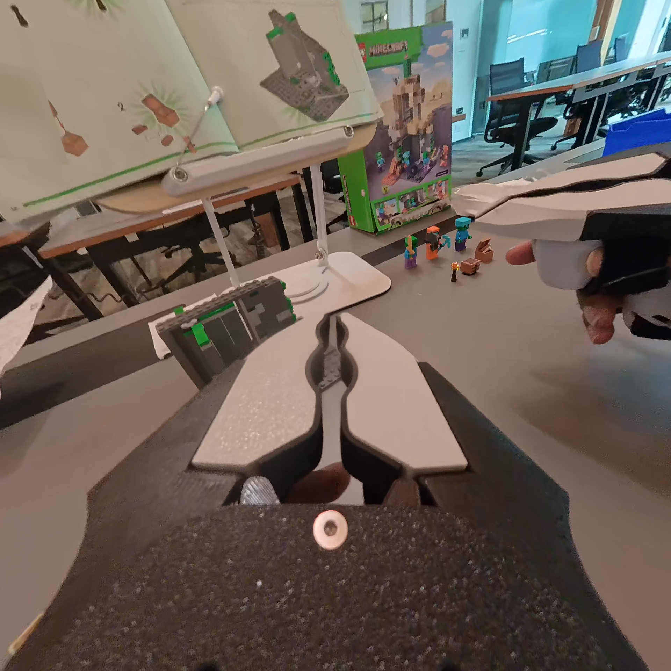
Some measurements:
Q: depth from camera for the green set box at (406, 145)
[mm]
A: Approximately 476 millimeters.
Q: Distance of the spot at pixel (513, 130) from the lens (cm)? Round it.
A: 280 centimeters from the camera.
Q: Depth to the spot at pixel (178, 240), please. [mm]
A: 1609 millimeters, roughly.
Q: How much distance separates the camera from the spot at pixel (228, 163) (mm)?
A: The depth is 254 millimeters.
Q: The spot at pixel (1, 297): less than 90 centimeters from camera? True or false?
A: False.
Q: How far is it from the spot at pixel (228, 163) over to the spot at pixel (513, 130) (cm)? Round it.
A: It's about 368 centimeters.
